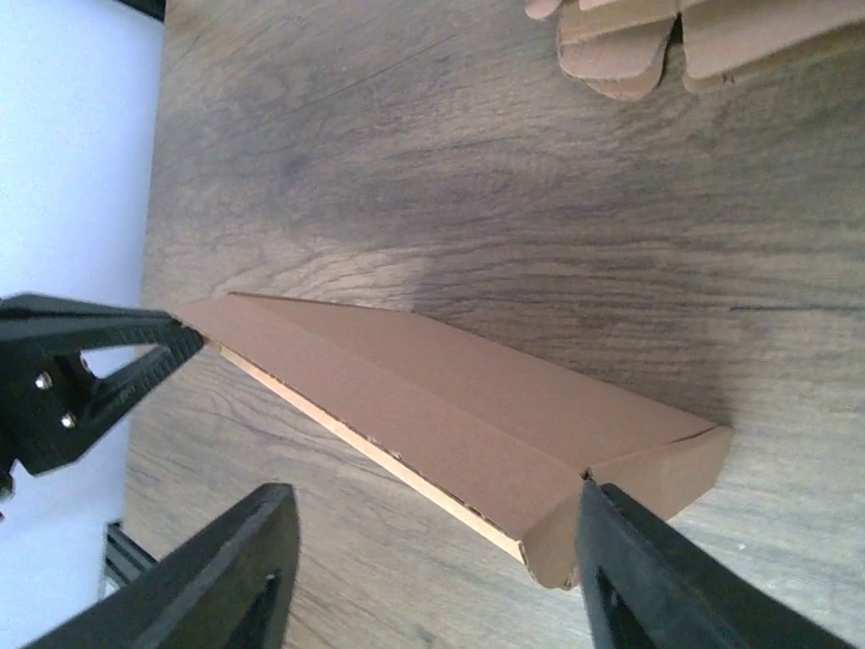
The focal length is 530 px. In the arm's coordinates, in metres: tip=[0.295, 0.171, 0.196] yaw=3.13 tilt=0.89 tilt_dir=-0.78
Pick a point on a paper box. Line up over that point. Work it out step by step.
Paper box: pixel (496, 431)
Spot straight below the gripper: (550, 486)
Gap right in the picture ≈ -0.023 m
Gap up in the picture ≈ 0.011 m
Picture right, in the arm's axes = (cos(yaw), sin(yaw)) = (cos(3.13), sin(3.13)) = (-1.000, 0.012)
Picture up, in the arm's axes = (-sin(yaw), cos(yaw)) = (-0.012, -1.000)
Move = gap right × picture right + gap up × picture up = -0.023 × (-1.000, 0.012) + 0.011 × (-0.012, -1.000) = (0.023, -0.011) m
New position = tip + move = (0.295, 0.171) + (0.023, -0.011) = (0.318, 0.160) m
Distance to move = √(0.023² + (-0.011)²) = 0.025 m
Lined up already (within 0.02 m)? 0.025 ≥ 0.02, so no
